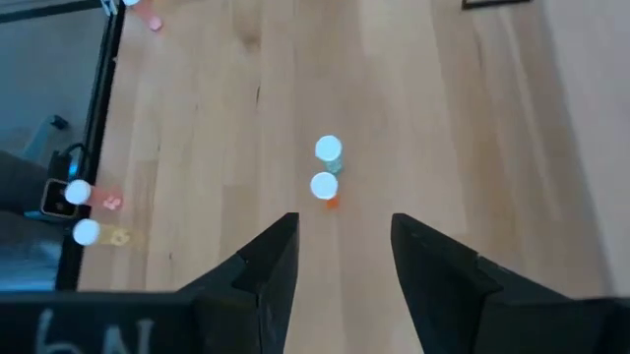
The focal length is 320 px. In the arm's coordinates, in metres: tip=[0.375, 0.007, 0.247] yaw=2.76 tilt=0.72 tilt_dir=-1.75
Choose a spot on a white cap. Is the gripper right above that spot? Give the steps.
White cap: at (325, 185)
Spot straight below the gripper: (362, 267)
Offset right in the image ≈ -0.031 m
Offset up in the image ≈ 0.076 m
Image right, in the arm's axes = (cos(yaw), sin(yaw)) = (cos(2.76), sin(2.76)) = (-0.928, 0.372)
Image up, in the arm's axes = (-sin(yaw), cos(yaw)) = (-0.372, -0.928)
Move = offset right * image right + offset up * image up = -0.031 * (-0.928, 0.372) + 0.076 * (-0.372, -0.928) = (0.000, -0.082) m
Goal = tip + move = (0.375, 0.007) + (0.000, -0.082) = (0.375, -0.075) m
Distance to move = sqrt(0.000^2 + (-0.082)^2) = 0.082 m
Lined up (within 0.02 m)? 0.082 >= 0.02, so no
